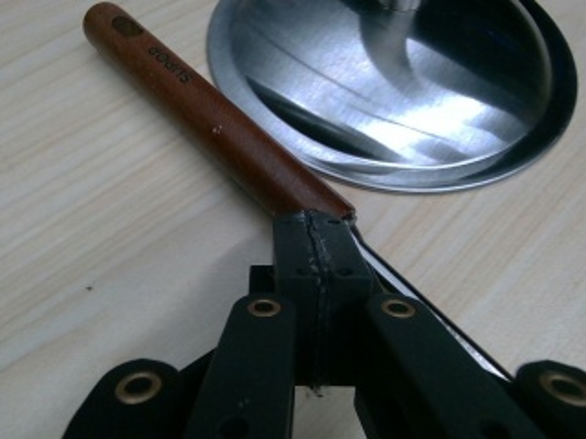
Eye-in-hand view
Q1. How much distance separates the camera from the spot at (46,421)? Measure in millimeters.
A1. 96 millimeters

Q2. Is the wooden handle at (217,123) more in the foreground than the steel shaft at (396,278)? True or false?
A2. false

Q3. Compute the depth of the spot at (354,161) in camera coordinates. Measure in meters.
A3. 0.137 meters

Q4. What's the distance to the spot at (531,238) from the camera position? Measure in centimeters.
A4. 13.1 centimeters

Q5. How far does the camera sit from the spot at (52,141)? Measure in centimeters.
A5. 13.4 centimeters

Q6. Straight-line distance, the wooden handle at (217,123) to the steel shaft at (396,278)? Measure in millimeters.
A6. 71 millimeters

